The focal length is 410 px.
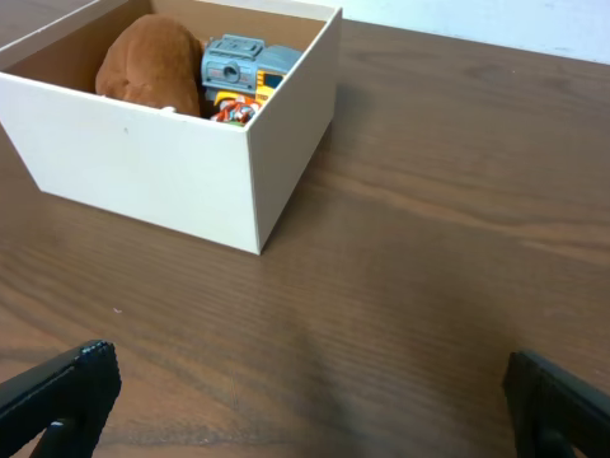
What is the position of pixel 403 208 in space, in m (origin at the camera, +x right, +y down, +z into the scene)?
(0.077, -0.016, 0.321)

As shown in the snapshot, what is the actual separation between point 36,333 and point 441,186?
30.3 cm

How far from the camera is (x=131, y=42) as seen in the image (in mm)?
319

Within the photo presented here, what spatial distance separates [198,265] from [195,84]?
152 mm

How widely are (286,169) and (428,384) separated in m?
0.164

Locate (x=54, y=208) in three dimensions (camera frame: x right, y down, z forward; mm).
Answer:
(-189, -16, 310)

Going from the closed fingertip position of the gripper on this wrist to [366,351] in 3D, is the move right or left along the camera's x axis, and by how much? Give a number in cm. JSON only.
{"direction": "right", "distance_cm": 3.5}

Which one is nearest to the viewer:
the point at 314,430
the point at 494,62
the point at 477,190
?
the point at 314,430

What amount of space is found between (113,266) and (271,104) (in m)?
0.151

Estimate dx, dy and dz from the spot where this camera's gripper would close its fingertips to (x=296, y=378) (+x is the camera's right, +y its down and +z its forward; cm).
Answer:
(-0.5, 4.8, 13.2)

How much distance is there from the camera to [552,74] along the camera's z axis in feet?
1.571

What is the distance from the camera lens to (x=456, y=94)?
441 millimetres

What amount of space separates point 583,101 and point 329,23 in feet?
1.043

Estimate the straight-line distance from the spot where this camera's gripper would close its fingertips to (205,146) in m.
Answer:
0.159

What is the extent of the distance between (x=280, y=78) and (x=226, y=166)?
0.136 metres

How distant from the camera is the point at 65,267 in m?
0.273

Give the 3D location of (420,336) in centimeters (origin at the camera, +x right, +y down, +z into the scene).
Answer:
(6.9, 6.4, 24.6)

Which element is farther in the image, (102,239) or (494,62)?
(494,62)

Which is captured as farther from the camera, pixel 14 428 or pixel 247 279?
pixel 247 279

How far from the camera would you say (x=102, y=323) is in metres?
0.247

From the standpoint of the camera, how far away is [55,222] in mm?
300

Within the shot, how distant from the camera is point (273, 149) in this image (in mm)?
253

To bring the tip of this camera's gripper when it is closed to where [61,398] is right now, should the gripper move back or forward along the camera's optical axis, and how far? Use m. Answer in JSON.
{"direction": "back", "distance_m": 0.019}

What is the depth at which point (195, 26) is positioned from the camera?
368 mm

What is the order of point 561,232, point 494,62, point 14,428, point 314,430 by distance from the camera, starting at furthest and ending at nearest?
point 494,62 → point 561,232 → point 314,430 → point 14,428

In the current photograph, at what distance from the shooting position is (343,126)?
0.393 meters

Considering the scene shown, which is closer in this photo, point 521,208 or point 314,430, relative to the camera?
point 314,430
